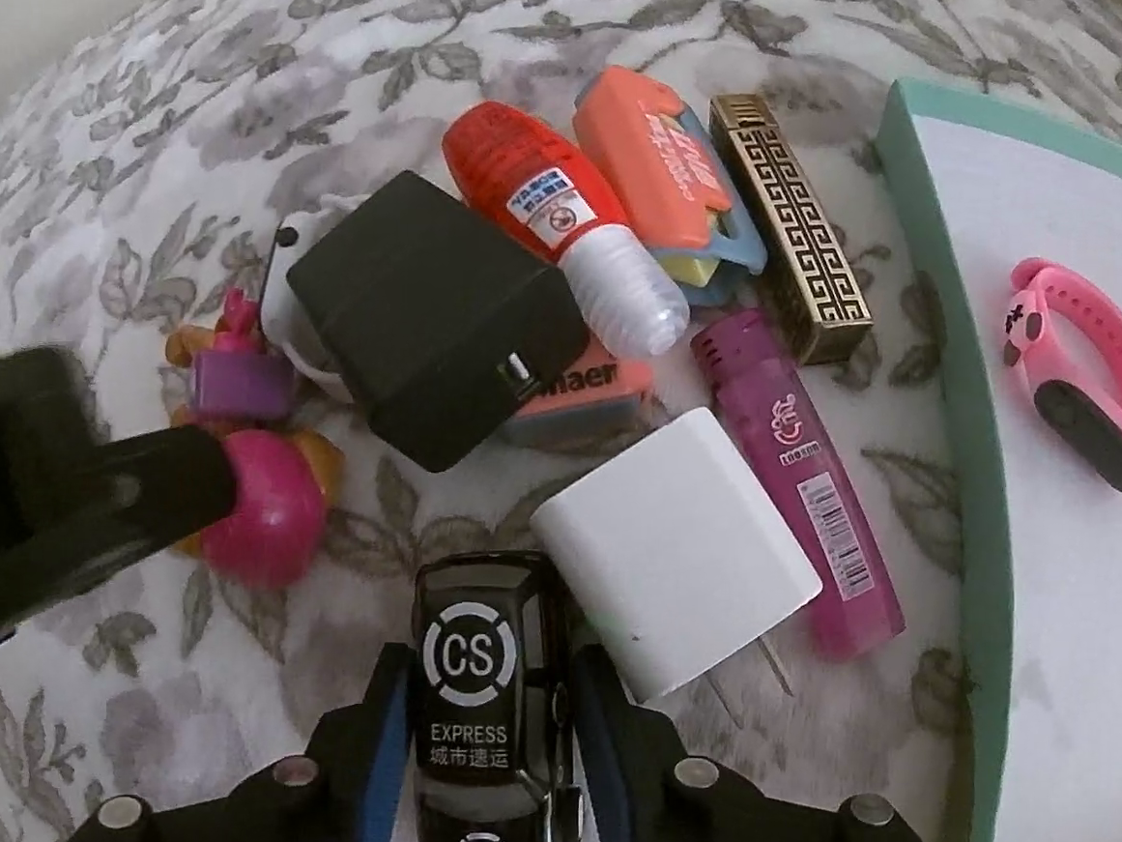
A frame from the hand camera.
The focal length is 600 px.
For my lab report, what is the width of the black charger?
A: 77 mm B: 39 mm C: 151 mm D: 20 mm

B

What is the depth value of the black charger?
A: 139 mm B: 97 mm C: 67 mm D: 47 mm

B

